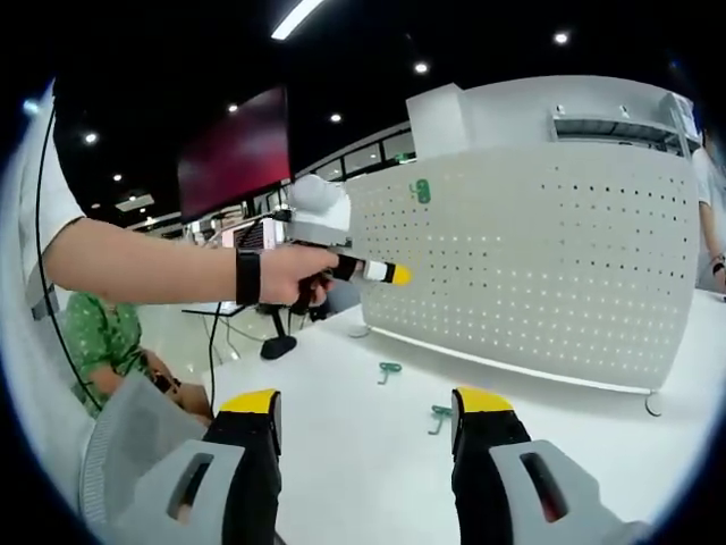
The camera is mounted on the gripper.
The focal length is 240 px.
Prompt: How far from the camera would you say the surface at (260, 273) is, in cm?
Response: 21.8 cm.

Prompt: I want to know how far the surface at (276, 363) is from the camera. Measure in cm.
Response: 49.4 cm.

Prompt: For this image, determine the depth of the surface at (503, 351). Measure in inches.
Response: 14.2 in.

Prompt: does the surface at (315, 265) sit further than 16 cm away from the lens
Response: Yep.

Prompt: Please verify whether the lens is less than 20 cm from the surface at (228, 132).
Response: Nope.

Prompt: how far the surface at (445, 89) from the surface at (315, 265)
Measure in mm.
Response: 2979 mm.

